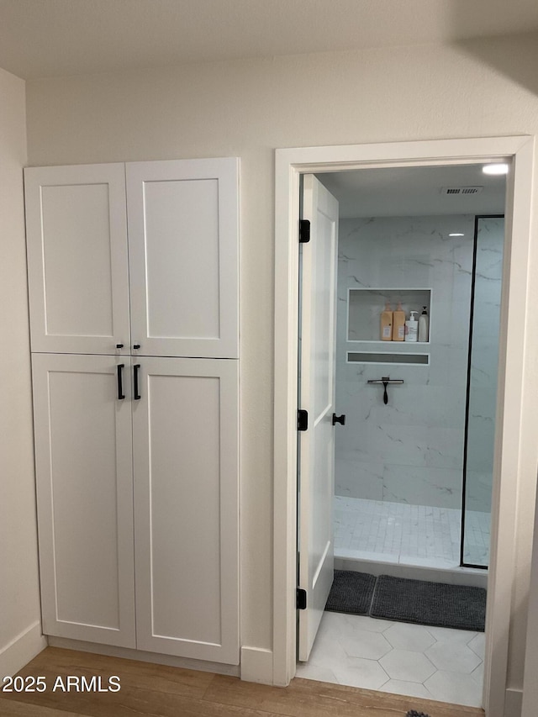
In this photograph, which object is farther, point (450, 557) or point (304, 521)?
point (450, 557)

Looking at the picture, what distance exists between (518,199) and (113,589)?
225 cm

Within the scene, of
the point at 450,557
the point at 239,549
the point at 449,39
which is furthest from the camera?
the point at 450,557

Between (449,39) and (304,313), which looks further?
(304,313)

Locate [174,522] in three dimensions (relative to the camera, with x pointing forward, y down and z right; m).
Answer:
(2.49, 0.68, -0.39)

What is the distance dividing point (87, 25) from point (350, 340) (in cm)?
310

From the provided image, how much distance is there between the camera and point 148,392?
2.46m

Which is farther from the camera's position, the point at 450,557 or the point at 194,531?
the point at 450,557

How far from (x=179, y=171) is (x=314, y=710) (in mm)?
2148

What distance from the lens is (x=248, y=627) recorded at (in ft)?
8.09

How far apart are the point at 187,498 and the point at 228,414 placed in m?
0.41

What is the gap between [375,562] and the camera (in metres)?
3.48

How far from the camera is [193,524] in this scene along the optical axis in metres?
2.47

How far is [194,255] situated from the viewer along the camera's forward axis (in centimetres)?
235

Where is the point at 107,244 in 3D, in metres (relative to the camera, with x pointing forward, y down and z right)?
(2.44, -0.47, -0.66)

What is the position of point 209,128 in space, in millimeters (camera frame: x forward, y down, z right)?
(2297, -885, -228)

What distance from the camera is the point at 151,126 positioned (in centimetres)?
235

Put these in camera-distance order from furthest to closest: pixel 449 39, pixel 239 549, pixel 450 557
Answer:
pixel 450 557
pixel 239 549
pixel 449 39

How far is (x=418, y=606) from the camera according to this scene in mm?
3111

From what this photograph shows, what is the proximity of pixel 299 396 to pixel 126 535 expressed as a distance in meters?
0.95

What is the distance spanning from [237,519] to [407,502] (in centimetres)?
253

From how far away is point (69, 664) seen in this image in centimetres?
259

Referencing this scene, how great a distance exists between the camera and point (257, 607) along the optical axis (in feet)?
8.05
